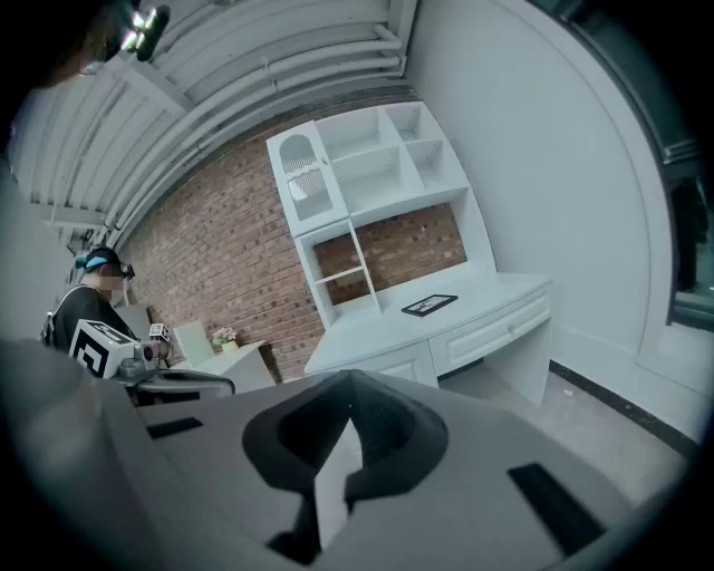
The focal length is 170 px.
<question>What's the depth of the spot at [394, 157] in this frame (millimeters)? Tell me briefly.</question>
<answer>The depth of the spot at [394, 157] is 841 mm.</answer>
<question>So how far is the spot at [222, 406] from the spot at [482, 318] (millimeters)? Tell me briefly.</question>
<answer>The distance from the spot at [222, 406] to the spot at [482, 318] is 620 mm.</answer>
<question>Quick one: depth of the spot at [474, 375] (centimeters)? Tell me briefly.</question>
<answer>The spot at [474, 375] has a depth from the camera of 100.8 cm.</answer>
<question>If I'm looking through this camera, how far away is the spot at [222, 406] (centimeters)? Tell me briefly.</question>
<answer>The range from the camera to the spot at [222, 406] is 5.2 cm.</answer>
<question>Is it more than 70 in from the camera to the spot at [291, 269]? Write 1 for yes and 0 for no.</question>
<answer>0</answer>
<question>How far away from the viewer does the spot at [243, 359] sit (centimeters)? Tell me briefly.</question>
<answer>From where the picture was taken, the spot at [243, 359] is about 88.6 cm away.</answer>
